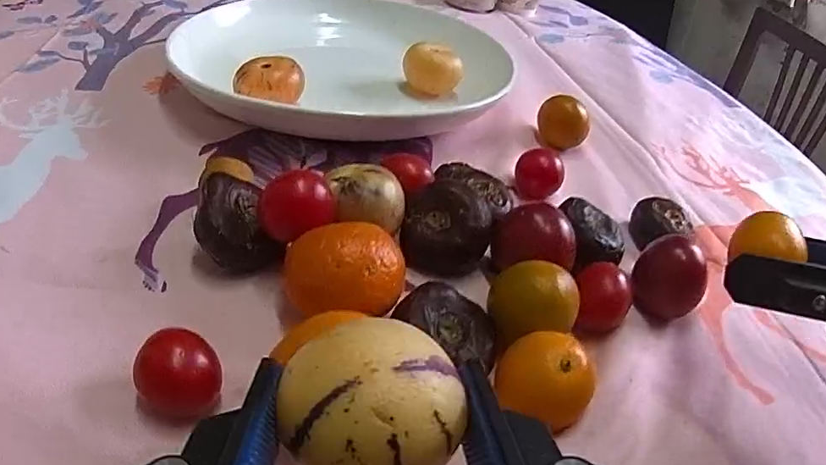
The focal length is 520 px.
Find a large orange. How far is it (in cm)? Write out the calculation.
Pixel: (341, 266)
Opposite edges: (283, 269), (404, 268)
Apparent size = √((404 - 283)² + (269 - 268)²) = 121 px
Actual size ≈ 4.4 cm
Depth = focal length · actual size / apparent size = 520 · 4.4 / 121 = 18.9 cm
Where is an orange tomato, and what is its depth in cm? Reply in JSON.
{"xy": [768, 232], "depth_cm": 15.4}
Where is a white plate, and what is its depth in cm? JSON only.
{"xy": [345, 41], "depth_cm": 43.2}
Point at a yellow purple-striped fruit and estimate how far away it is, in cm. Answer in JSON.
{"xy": [369, 396], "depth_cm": 9.5}
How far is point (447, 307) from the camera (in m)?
0.191
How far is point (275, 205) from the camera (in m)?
0.202
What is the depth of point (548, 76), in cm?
44.2
